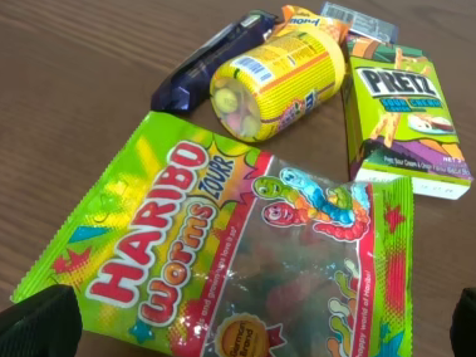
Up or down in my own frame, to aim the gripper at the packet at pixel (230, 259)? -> down
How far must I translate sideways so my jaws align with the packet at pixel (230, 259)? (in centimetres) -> left 1.6 cm
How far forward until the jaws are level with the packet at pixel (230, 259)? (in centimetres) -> approximately 9.5 cm
